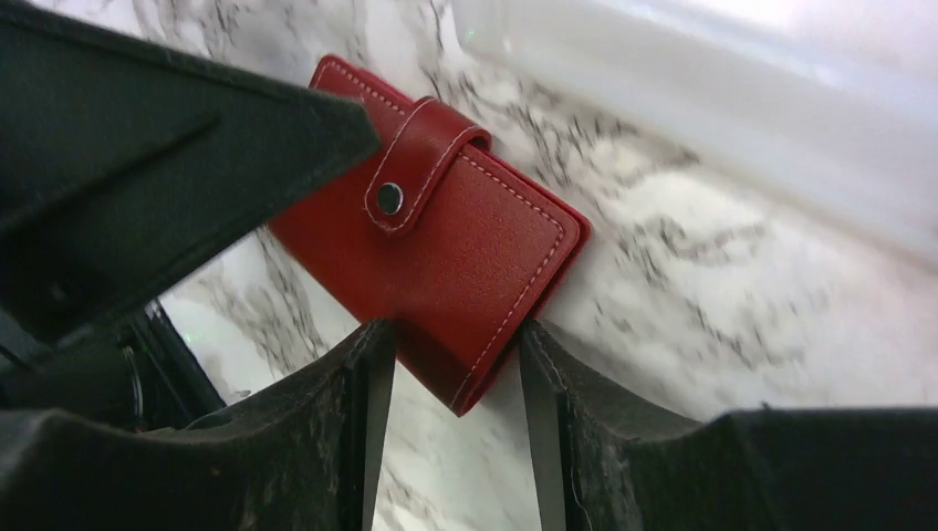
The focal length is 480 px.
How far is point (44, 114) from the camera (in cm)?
8.8
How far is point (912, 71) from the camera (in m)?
0.100
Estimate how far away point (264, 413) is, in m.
0.076
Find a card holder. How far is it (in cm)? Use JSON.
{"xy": [435, 240], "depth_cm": 14.2}
